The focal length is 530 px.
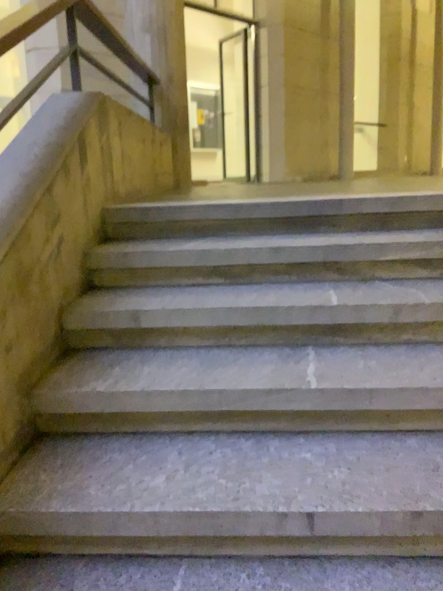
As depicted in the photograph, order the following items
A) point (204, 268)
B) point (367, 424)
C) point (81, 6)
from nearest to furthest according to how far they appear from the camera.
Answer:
point (367, 424) → point (204, 268) → point (81, 6)

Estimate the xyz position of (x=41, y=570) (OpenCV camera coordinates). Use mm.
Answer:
(-418, 638, 1244)

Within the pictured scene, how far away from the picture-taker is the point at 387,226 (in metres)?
2.29

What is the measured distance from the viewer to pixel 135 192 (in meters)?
3.06

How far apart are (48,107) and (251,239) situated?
3.46 feet

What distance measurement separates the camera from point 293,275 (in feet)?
6.57

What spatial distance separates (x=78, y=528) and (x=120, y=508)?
0.12m

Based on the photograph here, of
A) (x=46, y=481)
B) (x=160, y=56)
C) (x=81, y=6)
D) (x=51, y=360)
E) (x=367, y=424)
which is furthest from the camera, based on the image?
(x=160, y=56)

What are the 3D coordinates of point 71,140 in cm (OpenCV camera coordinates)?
(-58, -60, 202)

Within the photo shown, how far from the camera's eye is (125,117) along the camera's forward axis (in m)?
2.84

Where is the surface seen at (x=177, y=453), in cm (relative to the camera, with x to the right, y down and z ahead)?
(-12, 43, 143)

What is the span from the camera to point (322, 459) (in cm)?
138

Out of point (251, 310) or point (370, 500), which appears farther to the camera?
point (251, 310)

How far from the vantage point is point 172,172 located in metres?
4.49

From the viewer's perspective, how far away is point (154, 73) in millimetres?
4608

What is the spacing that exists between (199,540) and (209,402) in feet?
1.18

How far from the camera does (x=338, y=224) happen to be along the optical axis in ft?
7.59

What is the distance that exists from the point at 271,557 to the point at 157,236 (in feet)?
4.52

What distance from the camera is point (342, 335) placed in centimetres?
183

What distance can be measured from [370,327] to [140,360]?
31.0 inches

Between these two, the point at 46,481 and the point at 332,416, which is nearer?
the point at 46,481

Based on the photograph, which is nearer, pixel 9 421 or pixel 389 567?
pixel 389 567

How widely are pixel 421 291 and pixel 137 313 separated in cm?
95
